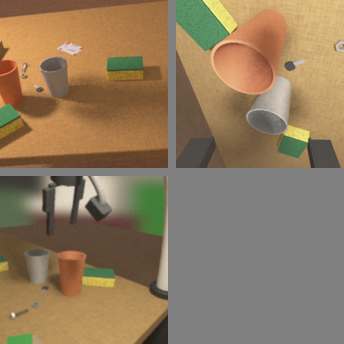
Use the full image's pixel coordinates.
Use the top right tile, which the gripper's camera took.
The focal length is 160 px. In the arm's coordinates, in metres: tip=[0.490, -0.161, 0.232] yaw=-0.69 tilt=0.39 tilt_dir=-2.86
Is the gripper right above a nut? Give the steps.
Nut: at (341, 48)
Spot straight below the gripper: (301, 23)
Error right in the image ~ 0.067 m
Error up in the image ~ -0.029 m
Image right, in the arm's axes = (cos(yaw), sin(yaw)) = (cos(-0.69), sin(-0.69)) = (0.771, -0.637)
Image up, in the arm's axes = (-sin(yaw), cos(yaw)) = (0.637, 0.771)
Move = error right * image right + error up * image up = 0.067 * (0.771, -0.637) + (-0.029) * (0.637, 0.771) = (0.033, -0.065) m
Target = tip + move = (0.490, -0.161) + (0.033, -0.065) = (0.523, -0.226) m
Length of the move = sqrt(0.033**2 + (-0.065)**2) = 0.073 m
Lined up (within 0.02 m)? 0.073 >= 0.02, so no
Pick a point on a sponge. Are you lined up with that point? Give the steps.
Sponge: at (197, 14)
Spot straight below the gripper: (301, 23)
Error right in the image ~ -0.144 m
Error up in the image ~ 0.014 m
Image right, in the arm's axes = (cos(yaw), sin(yaw)) = (cos(-0.69), sin(-0.69)) = (0.771, -0.637)
Image up, in the arm's axes = (-sin(yaw), cos(yaw)) = (0.637, 0.771)
Move = error right * image right + error up * image up = -0.144 * (0.771, -0.637) + 0.014 * (0.637, 0.771) = (-0.102, 0.103) m
Target = tip + move = (0.490, -0.161) + (-0.102, 0.103) = (0.388, -0.058) m
Length of the move = sqrt((-0.102)**2 + 0.103**2) = 0.145 m
Lined up (within 0.02 m)? 0.145 >= 0.02, so no
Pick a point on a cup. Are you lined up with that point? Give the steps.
Cup: at (247, 60)
Spot straight below the gripper: (301, 23)
Error right in the image ~ -0.064 m
Error up in the image ~ -0.034 m
Image right, in the arm's axes = (cos(yaw), sin(yaw)) = (cos(-0.69), sin(-0.69)) = (0.771, -0.637)
Image up, in the arm's axes = (-sin(yaw), cos(yaw)) = (0.637, 0.771)
Move = error right * image right + error up * image up = -0.064 * (0.771, -0.637) + (-0.034) * (0.637, 0.771) = (-0.071, 0.015) m
Target = tip + move = (0.490, -0.161) + (-0.071, 0.015) = (0.419, -0.146) m
Length of the move = sqrt((-0.071)**2 + 0.015**2) = 0.073 m
Lined up (within 0.02 m)? 0.073 >= 0.02, so no
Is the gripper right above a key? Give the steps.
Key: at (293, 64)
Spot straight below the gripper: (301, 23)
Error right in the image ~ -0.006 m
Error up in the image ~ -0.075 m
Image right, in the arm's axes = (cos(yaw), sin(yaw)) = (cos(-0.69), sin(-0.69)) = (0.771, -0.637)
Image up, in the arm's axes = (-sin(yaw), cos(yaw)) = (0.637, 0.771)
Move = error right * image right + error up * image up = -0.006 * (0.771, -0.637) + (-0.075) * (0.637, 0.771) = (-0.052, -0.054) m
Target = tip + move = (0.490, -0.161) + (-0.052, -0.054) = (0.438, -0.215) m
Length of the move = sqrt((-0.052)**2 + (-0.054)**2) = 0.075 m
Lined up (within 0.02 m)? 0.075 >= 0.02, so no
